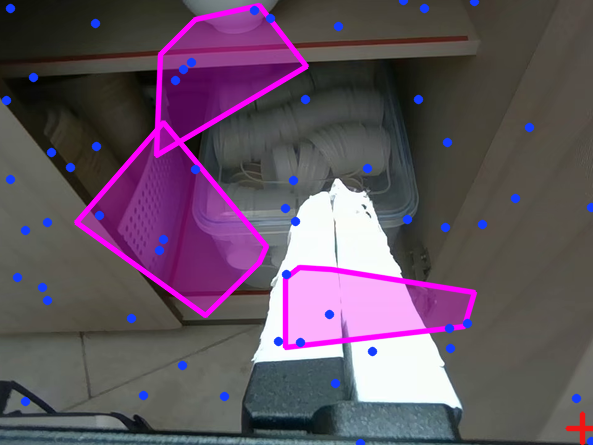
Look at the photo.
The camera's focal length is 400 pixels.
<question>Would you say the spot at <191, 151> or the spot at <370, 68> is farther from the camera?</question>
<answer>the spot at <191, 151></answer>
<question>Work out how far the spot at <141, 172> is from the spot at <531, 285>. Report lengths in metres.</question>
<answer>0.574 m</answer>
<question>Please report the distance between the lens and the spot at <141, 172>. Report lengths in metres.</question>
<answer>0.657 m</answer>
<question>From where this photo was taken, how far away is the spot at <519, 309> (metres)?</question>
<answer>0.344 m</answer>
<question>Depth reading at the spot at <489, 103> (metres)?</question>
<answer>0.370 m</answer>
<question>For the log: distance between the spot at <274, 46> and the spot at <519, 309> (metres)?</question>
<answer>0.336 m</answer>
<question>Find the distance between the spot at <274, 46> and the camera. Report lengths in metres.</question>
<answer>0.398 m</answer>
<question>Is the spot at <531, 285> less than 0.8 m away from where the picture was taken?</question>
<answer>yes</answer>
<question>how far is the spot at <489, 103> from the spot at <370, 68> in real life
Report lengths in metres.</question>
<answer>0.374 m</answer>
